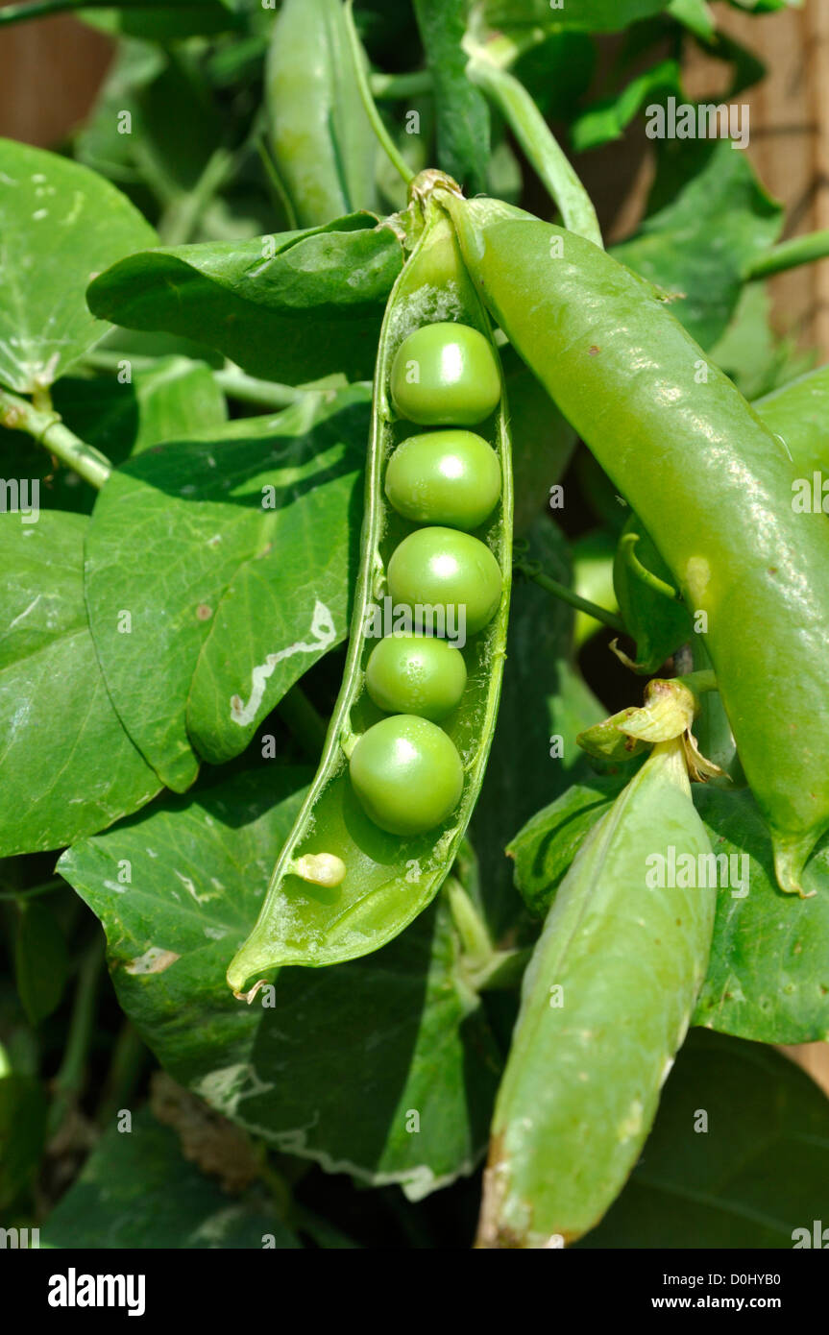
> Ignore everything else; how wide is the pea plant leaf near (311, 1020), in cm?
Roughly 3.3 cm
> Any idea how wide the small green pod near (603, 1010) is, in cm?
Roughly 1.4 cm
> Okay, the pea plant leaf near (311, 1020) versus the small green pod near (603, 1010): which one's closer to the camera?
The small green pod
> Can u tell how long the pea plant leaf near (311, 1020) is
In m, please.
Roughly 0.053 m
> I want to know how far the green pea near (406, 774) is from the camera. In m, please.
Roughly 0.150 m
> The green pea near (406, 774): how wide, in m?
Roughly 0.010 m
